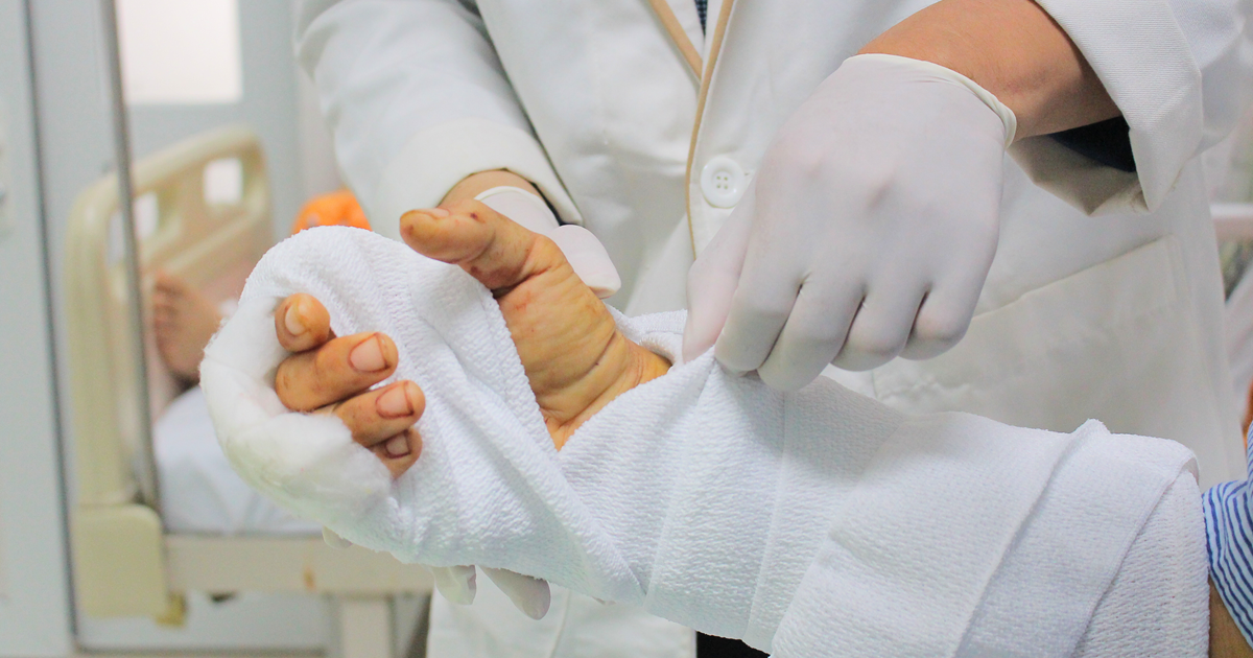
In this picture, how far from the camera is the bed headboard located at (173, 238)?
I'd estimate 1.857 metres.
